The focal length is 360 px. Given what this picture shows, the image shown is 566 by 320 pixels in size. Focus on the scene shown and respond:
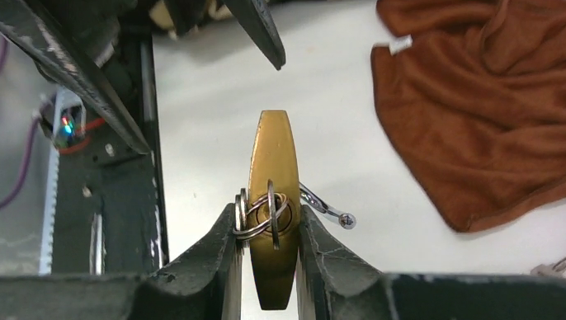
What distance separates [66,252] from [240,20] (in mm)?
312

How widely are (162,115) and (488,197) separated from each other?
362 mm

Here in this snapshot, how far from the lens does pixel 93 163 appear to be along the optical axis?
1.307 feet

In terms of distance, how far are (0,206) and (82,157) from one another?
10.4 centimetres

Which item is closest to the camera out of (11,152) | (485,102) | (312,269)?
(312,269)

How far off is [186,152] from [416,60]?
0.28m

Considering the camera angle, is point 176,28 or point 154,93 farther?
point 154,93

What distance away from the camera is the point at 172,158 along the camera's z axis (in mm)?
399

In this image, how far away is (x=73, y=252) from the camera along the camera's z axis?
1.156ft

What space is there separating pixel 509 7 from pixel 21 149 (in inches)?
23.85

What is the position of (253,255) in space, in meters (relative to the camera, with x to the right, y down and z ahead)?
(-0.009, 0.031, 0.113)

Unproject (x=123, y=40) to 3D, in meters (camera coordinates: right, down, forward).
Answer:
(-0.220, -0.164, 0.488)

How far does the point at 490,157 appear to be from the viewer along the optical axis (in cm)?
34.5

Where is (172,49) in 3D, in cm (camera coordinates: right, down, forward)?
(-15.0, -15.1, 48.5)

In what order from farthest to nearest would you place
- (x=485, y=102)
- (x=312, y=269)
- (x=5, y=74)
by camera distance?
1. (x=5, y=74)
2. (x=485, y=102)
3. (x=312, y=269)

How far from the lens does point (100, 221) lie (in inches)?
14.38

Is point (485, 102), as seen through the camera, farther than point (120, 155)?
No

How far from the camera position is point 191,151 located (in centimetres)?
40.0

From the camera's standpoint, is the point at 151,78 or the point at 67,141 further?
the point at 151,78

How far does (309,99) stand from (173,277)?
361 mm

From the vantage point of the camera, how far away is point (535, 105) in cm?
34.3

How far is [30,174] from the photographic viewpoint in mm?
407

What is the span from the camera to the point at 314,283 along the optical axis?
7.0 centimetres
